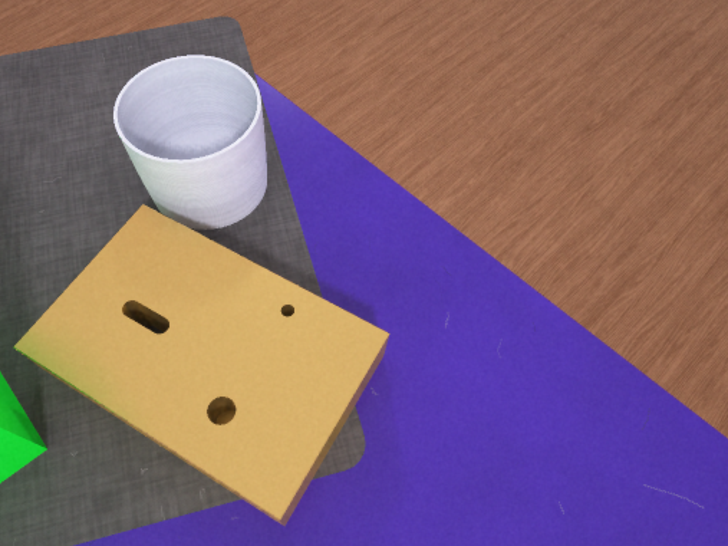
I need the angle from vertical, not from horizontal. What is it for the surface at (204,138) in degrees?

89°

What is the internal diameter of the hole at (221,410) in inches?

0.5 inches

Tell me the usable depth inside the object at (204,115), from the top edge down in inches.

1.9 inches

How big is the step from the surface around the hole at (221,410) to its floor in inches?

0.8 inches

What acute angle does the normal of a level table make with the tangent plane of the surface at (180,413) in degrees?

90°

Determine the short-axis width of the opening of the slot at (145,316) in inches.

0.3 inches

